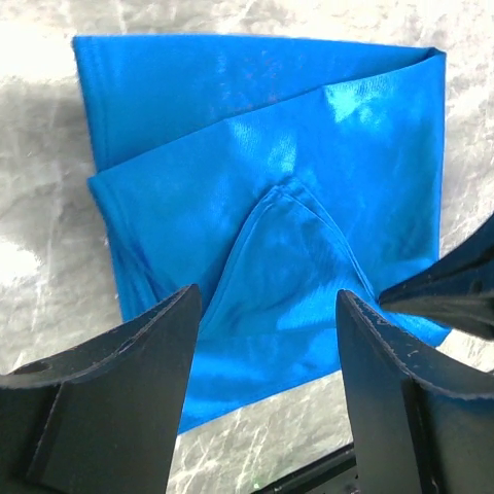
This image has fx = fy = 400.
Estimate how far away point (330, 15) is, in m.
0.24
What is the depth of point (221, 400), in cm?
28.2
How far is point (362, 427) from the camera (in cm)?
10.2
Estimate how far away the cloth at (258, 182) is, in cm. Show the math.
Actual span: about 24.1 cm
Endpoints: (258, 37), (258, 399)
Span in the image = 399 - 37 = 362 px
Distance from the camera = focal length * actual span / span in the image = 400 * 24.1 / 362 = 26.6 cm
